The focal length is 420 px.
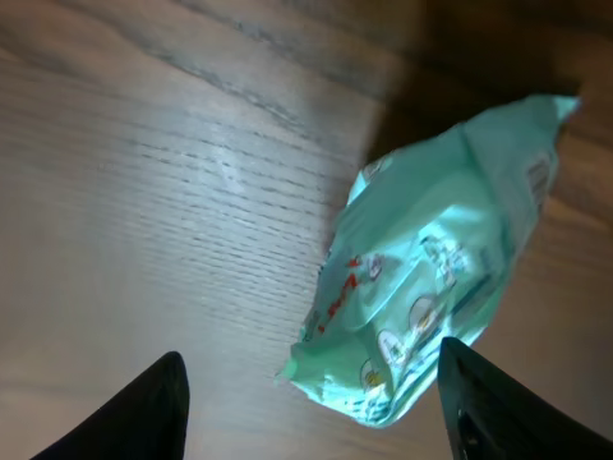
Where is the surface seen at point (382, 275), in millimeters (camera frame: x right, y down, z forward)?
(20, 12, 112)

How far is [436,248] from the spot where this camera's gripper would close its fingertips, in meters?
0.049

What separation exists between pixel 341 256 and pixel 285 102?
51 millimetres

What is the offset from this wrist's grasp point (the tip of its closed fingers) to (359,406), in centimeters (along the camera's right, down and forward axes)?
(1.7, 1.8, 2.8)

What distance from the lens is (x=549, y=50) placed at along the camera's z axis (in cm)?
11.2

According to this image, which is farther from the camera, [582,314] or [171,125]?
[582,314]

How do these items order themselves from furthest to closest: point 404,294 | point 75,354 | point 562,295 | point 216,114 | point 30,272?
point 75,354 → point 30,272 → point 562,295 → point 216,114 → point 404,294

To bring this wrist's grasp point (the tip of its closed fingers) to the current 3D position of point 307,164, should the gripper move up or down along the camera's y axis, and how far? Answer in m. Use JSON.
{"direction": "up", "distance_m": 0.057}

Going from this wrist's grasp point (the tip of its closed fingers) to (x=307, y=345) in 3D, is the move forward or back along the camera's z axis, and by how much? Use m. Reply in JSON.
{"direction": "forward", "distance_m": 0.026}

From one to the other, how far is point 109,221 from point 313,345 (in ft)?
0.336

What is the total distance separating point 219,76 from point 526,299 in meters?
0.140

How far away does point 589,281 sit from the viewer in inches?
6.03

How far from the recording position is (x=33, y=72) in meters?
0.135

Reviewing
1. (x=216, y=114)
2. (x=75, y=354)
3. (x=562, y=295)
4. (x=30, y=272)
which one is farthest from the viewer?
(x=75, y=354)

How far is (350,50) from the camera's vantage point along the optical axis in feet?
0.388

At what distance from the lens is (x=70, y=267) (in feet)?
0.614

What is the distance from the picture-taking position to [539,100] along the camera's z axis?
4.56 inches

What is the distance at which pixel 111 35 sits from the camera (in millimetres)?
124

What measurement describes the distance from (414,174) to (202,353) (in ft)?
0.489

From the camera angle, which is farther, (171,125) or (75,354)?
(75,354)

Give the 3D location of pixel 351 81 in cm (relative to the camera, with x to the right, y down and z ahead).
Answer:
(1.3, -4.4, 12.3)

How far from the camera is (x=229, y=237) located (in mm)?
164

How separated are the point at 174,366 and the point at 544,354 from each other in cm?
16.1

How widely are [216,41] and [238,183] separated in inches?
1.88

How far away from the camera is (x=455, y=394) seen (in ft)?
0.266

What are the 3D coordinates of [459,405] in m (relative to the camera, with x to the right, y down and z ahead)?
(0.029, 0.034, 0.080)

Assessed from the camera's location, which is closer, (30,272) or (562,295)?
(562,295)
